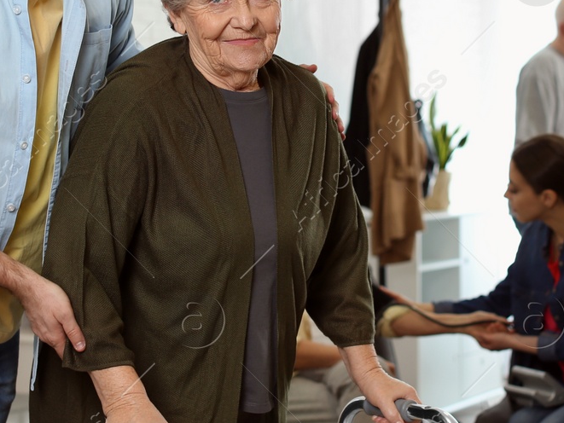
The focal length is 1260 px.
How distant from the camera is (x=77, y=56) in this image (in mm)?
1864

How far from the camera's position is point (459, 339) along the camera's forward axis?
5.77 meters

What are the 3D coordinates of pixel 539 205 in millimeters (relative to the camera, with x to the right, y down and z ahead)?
(645, -13, 3129)

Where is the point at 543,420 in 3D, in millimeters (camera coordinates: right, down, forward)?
(642, 513, 3082)

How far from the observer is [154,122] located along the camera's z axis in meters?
1.75

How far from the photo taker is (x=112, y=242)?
1718 millimetres

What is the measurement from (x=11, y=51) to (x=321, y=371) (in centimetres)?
175

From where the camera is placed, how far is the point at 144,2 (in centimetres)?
468

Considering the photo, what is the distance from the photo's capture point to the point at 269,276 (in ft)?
5.90

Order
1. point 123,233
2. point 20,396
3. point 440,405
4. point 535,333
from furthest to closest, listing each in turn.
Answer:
1. point 440,405
2. point 20,396
3. point 535,333
4. point 123,233

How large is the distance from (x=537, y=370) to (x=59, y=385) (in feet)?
5.33

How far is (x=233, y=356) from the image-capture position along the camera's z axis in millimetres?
1789

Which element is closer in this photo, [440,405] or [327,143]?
[327,143]

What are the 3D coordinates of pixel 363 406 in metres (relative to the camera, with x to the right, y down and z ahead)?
(0.12, 0.29, 1.92)

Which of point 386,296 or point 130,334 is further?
point 386,296

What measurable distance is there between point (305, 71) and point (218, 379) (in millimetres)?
499

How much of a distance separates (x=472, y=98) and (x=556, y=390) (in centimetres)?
384

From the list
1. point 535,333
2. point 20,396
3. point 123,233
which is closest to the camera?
point 123,233

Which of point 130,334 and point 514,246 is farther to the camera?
point 514,246

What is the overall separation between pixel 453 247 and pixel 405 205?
74 centimetres

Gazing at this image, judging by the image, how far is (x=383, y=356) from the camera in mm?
3333

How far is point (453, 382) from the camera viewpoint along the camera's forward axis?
5.77 metres
